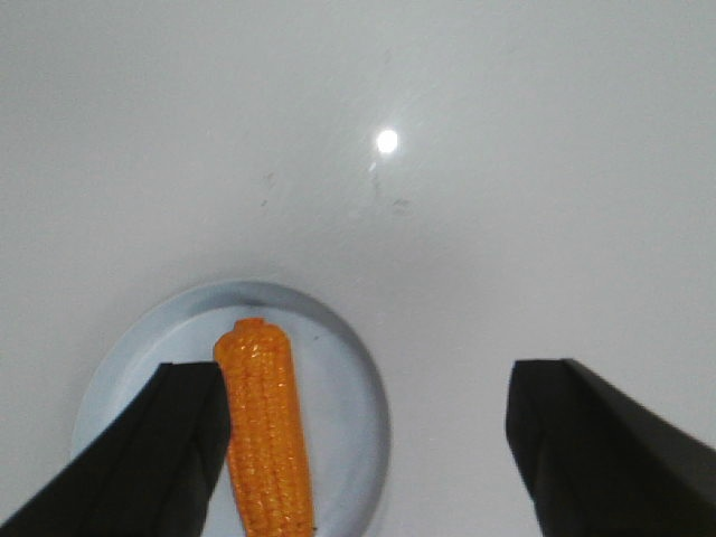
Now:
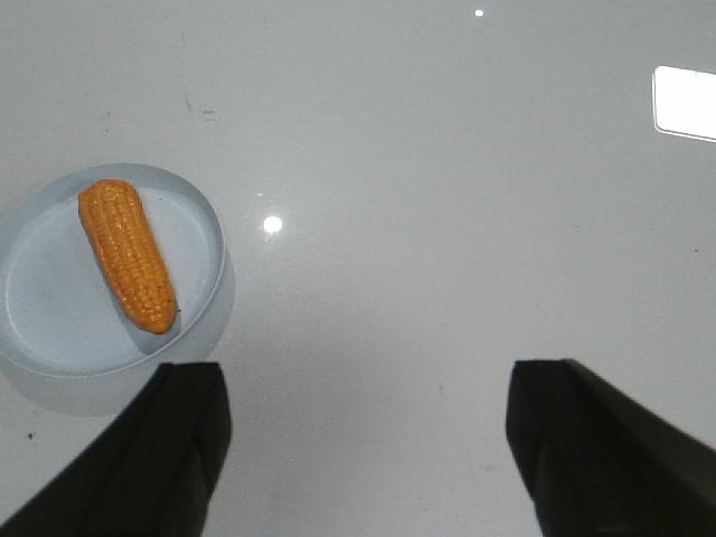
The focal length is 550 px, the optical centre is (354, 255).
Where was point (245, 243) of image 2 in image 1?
[419, 439]
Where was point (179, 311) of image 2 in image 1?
[314, 529]
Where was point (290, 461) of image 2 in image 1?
out of view
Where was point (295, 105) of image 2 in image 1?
[524, 219]
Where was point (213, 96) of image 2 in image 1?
[408, 179]
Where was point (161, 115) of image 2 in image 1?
[333, 196]
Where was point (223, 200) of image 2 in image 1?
[398, 359]
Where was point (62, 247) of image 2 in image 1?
hidden
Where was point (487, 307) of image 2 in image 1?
out of view
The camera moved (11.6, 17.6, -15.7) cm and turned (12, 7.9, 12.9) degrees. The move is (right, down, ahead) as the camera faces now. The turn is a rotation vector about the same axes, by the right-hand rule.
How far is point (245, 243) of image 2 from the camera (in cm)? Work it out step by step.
In image 1: (419, 439)
Lens distortion: small
With the camera's turn undone = (419, 439) rotated by (-12, -7.9, -12.9) degrees = (402, 562)
Shift in y = 562 - 243 = 319 px
Pixels from centre = 562 - 255 = 307 px
Depth = (focal length * move down - pixels from centre * move ahead) / shift = (550 * 17.6 - 307 * (-15.7)) / 319 = (9680 - (-4819.9)) / 319 = 14499.9 / 319 = 45.5 cm
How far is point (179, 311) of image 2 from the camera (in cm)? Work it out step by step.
In image 1: (314, 529)
Lens distortion: small
With the camera's turn undone = (314, 529) rotated by (-12, -7.9, -12.9) degrees = (313, 708)
Shift in y = 708 - 311 = 397 px
Pixels from centre = 708 - 255 = 453 px
Depth = (focal length * move down - pixels from centre * move ahead) / shift = (550 * 17.6 - 453 * (-15.7)) / 397 = (9680 - (-7112.1)) / 397 = 16792.1 / 397 = 42.3 cm
